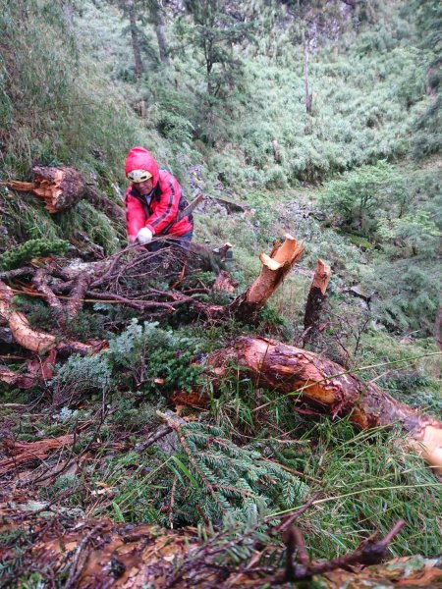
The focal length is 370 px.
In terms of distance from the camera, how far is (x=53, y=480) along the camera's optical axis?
1700 millimetres

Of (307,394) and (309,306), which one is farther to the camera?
(309,306)

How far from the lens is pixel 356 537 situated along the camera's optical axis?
65.2 inches

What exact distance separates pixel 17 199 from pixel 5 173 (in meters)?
0.44

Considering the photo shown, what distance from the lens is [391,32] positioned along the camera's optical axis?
2278 centimetres

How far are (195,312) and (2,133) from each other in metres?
3.50

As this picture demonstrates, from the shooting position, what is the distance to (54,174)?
4.48 m

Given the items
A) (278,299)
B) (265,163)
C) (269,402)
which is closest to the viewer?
(269,402)

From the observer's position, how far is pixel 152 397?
241 cm

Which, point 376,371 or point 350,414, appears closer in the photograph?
point 350,414

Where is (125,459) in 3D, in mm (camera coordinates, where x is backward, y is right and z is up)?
(-1782, -465, -804)

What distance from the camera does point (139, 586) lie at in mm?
879

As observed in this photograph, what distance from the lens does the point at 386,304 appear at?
7.92 m

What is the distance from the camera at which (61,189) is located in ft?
14.7

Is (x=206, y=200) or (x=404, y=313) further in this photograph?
(x=206, y=200)

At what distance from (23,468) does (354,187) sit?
43.2 feet

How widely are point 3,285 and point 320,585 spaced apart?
3.23 m

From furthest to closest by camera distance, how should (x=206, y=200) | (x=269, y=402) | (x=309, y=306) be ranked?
(x=206, y=200), (x=309, y=306), (x=269, y=402)

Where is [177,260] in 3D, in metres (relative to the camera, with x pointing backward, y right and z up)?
(-3.82, -0.46, 0.35)

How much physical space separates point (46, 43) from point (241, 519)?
701cm

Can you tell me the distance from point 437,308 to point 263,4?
24238 millimetres

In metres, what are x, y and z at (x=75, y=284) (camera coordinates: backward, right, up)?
(-3.37, -1.34, 0.09)

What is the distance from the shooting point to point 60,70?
564cm
